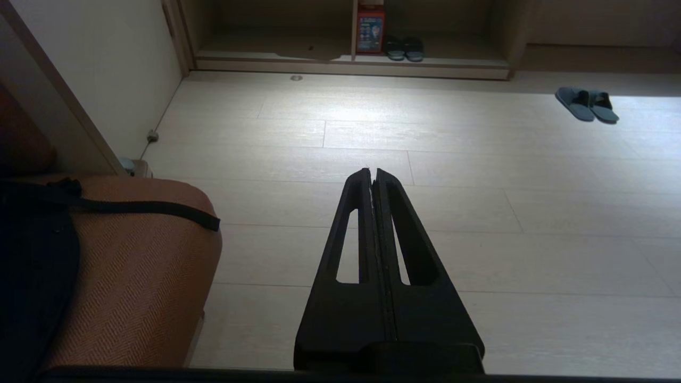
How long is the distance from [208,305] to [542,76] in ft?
6.17

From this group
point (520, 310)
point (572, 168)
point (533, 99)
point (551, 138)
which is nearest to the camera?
point (520, 310)

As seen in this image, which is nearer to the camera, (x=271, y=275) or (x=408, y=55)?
(x=271, y=275)

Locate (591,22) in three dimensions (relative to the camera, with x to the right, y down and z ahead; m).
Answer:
(1.473, -1.012, 2.024)

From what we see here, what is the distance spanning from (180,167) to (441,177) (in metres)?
0.89

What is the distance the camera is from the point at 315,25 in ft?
6.71

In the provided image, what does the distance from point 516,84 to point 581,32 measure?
78.7cm

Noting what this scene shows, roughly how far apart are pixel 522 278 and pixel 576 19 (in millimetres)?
1914

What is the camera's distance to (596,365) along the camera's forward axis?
0.73m

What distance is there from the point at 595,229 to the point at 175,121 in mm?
1529

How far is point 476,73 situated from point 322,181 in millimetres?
1101

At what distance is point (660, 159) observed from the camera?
4.220ft

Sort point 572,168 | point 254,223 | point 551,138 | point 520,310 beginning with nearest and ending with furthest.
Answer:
point 520,310 → point 254,223 → point 572,168 → point 551,138

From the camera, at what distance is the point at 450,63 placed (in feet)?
5.64

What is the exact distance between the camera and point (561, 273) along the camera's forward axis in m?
0.90

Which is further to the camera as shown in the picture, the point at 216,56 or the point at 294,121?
the point at 216,56

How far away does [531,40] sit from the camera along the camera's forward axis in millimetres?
2086

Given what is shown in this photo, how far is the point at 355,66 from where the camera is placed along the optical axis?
172.0 centimetres

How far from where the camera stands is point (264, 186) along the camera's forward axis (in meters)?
1.12

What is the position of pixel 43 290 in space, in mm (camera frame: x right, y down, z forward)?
(-298, 97, 342)

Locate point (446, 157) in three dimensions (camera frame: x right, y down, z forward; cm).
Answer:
(38.0, -13.4, 125.7)

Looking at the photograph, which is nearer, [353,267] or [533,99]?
[353,267]

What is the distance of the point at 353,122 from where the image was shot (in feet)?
4.66
